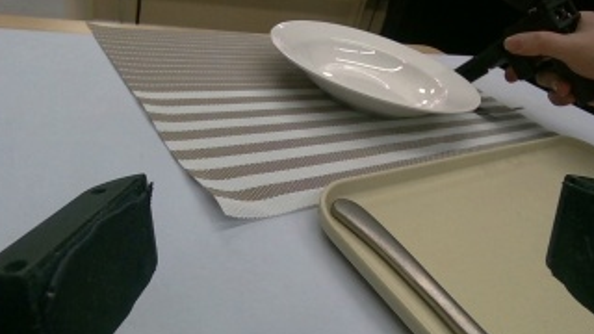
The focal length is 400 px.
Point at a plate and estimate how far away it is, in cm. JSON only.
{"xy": [388, 80], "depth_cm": 44.8}
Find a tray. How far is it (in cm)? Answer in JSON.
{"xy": [464, 206], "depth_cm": 27.9}
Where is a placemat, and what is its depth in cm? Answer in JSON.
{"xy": [260, 136], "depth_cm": 28.8}
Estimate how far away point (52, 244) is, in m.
0.060
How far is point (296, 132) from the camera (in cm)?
30.6
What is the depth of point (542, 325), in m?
0.204
